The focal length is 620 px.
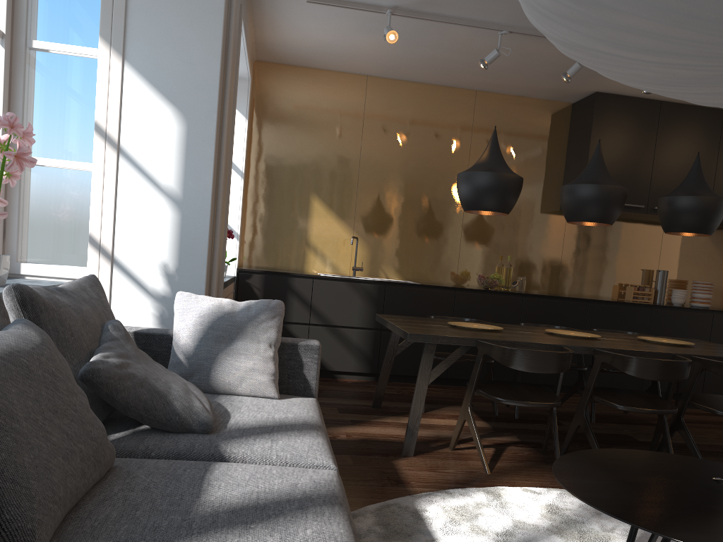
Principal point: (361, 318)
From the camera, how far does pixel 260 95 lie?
19.0 ft

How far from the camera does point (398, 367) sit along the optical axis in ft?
18.0

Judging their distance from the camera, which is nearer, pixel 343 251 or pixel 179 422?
pixel 179 422

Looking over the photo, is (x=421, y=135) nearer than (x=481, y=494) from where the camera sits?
No

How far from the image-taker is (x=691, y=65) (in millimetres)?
1162

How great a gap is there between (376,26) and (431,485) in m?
3.42

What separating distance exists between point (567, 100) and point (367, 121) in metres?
1.99

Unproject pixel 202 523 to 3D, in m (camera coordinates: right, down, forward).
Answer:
(-0.34, 0.45, 1.35)

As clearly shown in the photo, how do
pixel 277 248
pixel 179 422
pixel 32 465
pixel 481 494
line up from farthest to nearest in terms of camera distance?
pixel 277 248
pixel 481 494
pixel 179 422
pixel 32 465

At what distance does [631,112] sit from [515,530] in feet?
15.4

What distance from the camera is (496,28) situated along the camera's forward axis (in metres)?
4.41

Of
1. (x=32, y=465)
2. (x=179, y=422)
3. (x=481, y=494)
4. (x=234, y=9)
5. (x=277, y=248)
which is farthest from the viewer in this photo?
(x=277, y=248)

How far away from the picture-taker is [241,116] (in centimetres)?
533

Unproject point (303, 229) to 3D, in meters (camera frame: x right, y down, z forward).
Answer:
(-0.55, -0.84, 5.96)

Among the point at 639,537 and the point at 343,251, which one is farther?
the point at 343,251

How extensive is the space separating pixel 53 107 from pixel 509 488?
20946mm

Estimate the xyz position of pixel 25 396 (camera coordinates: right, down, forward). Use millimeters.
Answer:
(-674, 158, 1251)

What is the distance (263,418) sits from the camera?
2267 mm

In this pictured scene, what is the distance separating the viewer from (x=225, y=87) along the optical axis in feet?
10.4

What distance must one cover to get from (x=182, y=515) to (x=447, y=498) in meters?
1.68

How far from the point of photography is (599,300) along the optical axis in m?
5.70

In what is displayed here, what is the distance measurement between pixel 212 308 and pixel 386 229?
11.9ft

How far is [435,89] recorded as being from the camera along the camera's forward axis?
19.7 feet
